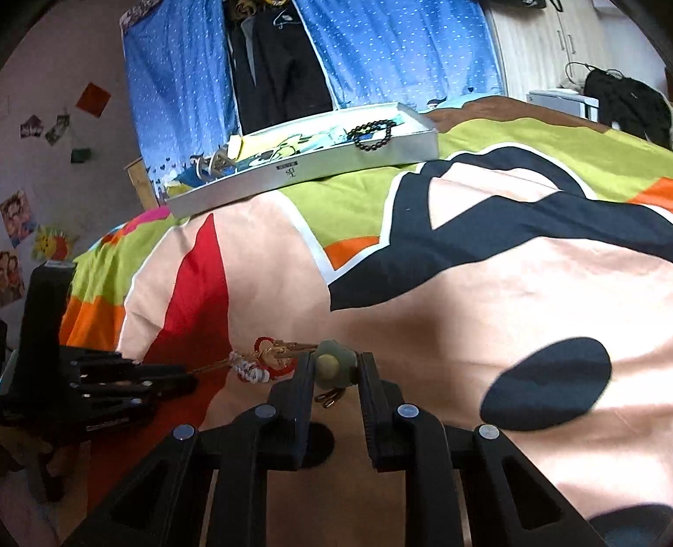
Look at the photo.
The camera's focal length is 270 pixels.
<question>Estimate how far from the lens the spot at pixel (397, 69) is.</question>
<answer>The camera is 75.0 centimeters from the spot at pixel (397, 69).</answer>
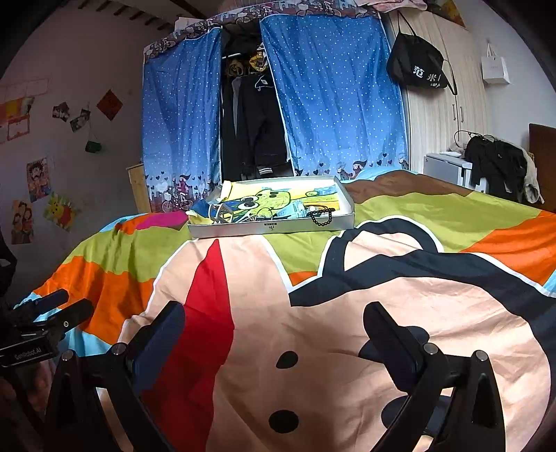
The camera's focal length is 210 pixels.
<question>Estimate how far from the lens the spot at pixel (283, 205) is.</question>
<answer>The camera is 51.9 centimeters from the spot at pixel (283, 205).</answer>
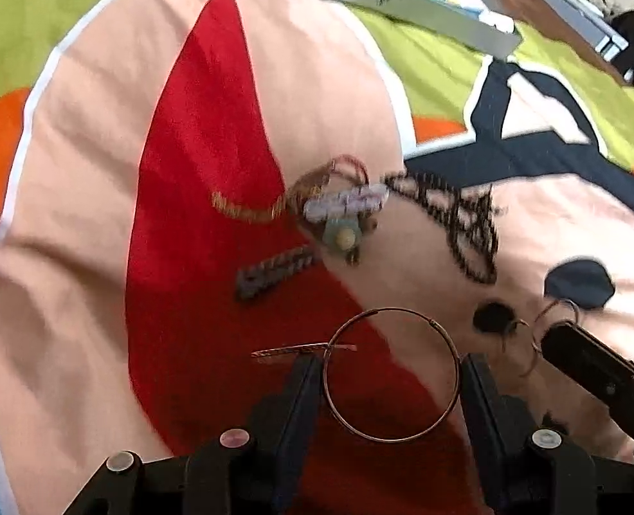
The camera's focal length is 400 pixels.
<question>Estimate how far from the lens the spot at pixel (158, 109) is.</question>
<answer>The camera is 21.2 centimeters from the spot at pixel (158, 109).</answer>
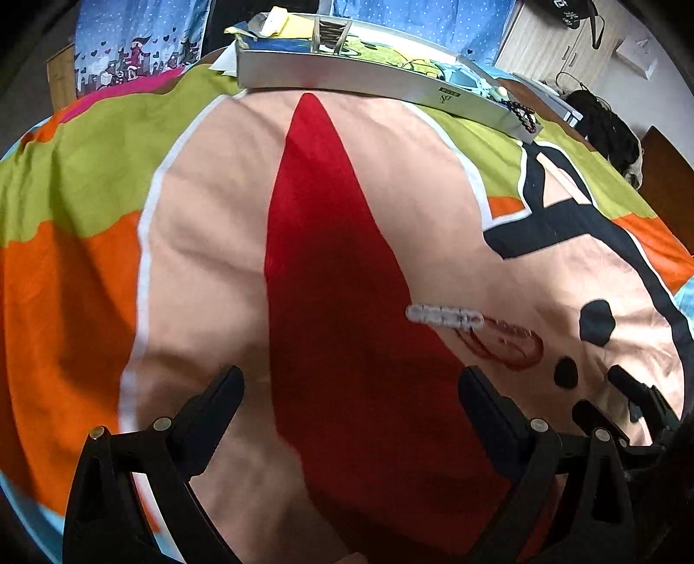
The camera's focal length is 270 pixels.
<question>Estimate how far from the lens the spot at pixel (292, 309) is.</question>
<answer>The camera is 14.7 centimeters from the spot at pixel (292, 309).</answer>
